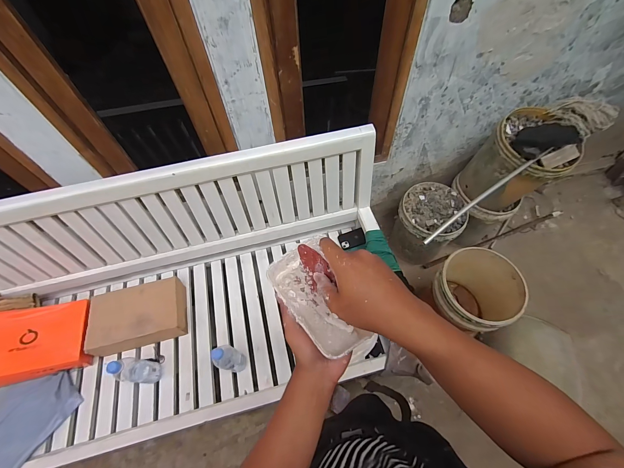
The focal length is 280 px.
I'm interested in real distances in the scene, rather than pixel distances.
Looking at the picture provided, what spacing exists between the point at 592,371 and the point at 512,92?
1525 millimetres

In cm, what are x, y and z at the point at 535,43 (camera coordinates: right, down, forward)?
(82.4, -70.1, 103.4)

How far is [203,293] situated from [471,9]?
136.6 cm

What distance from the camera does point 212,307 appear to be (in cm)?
115.0

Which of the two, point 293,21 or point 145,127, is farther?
point 145,127

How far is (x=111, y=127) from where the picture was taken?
113.8cm

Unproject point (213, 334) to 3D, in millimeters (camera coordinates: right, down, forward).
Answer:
(-386, 397, 1105)

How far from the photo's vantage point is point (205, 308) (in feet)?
3.77

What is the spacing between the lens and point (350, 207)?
46.72 inches

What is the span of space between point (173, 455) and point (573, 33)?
2293mm

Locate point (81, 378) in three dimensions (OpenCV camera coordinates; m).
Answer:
(-0.849, 0.534, 1.036)

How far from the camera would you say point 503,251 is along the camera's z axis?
1.75 meters

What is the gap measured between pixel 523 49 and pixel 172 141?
4.767 feet

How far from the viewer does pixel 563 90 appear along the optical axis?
1.27 m

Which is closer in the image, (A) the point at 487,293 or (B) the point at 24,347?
(B) the point at 24,347

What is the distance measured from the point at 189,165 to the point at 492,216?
139.0 cm

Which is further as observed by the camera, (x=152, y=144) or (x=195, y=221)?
(x=152, y=144)

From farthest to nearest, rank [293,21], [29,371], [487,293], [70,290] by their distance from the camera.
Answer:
1. [487,293]
2. [70,290]
3. [29,371]
4. [293,21]

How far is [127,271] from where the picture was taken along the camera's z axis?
1186 mm

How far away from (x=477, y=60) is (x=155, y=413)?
1.69 meters

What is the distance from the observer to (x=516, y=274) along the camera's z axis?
114.5 cm

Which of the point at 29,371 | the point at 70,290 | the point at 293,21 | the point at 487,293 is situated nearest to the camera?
the point at 293,21

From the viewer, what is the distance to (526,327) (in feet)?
4.35
